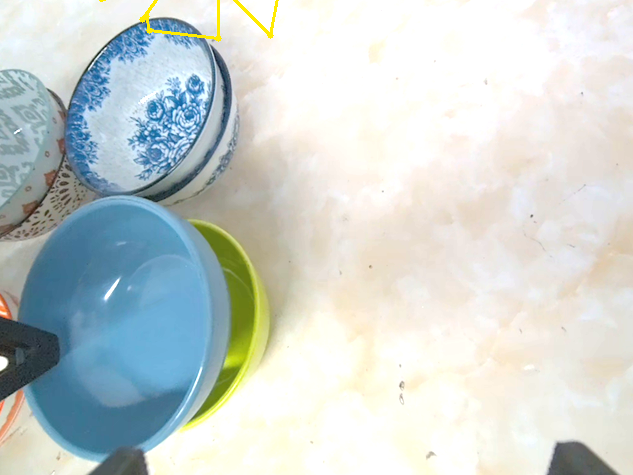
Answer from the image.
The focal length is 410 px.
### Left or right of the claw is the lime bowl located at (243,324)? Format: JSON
{"result": "left"}

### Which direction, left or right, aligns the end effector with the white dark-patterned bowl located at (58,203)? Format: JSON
{"result": "left"}

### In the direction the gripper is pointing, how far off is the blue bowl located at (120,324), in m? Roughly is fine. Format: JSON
{"result_m": 0.12}

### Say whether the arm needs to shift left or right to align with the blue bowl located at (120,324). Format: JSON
{"result": "left"}

